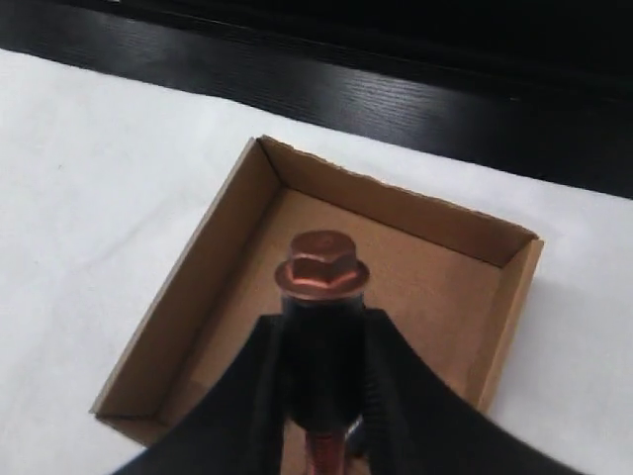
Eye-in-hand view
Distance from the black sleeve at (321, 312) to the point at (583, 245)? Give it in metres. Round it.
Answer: Somewhere around 0.23 meters.
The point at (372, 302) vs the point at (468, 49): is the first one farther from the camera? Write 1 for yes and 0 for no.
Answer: 0
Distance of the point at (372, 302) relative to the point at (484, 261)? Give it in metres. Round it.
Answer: About 0.07 meters, straight-line.
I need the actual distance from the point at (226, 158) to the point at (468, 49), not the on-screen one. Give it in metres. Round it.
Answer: The distance is about 0.19 meters.
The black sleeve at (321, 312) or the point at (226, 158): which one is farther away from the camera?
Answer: That would be the point at (226, 158).
